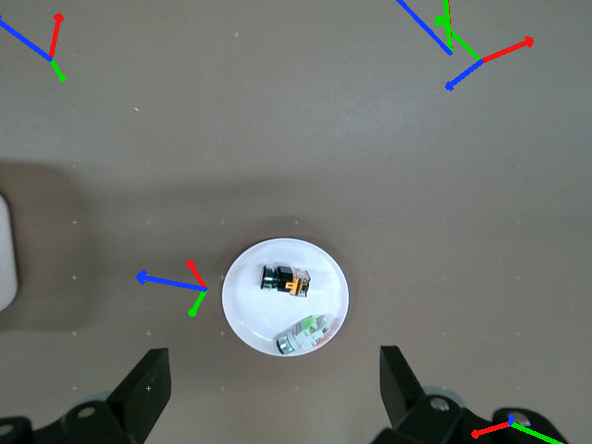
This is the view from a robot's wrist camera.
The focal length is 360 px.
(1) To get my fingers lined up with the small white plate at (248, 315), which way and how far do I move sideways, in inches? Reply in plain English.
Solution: Roughly 2.4 inches left.
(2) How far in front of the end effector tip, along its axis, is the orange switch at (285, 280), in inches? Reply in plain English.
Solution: About 12.8 inches along the axis.
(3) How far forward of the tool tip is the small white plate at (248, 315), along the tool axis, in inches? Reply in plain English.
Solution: Something like 14.4 inches.
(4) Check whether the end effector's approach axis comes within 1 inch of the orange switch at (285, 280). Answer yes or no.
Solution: no
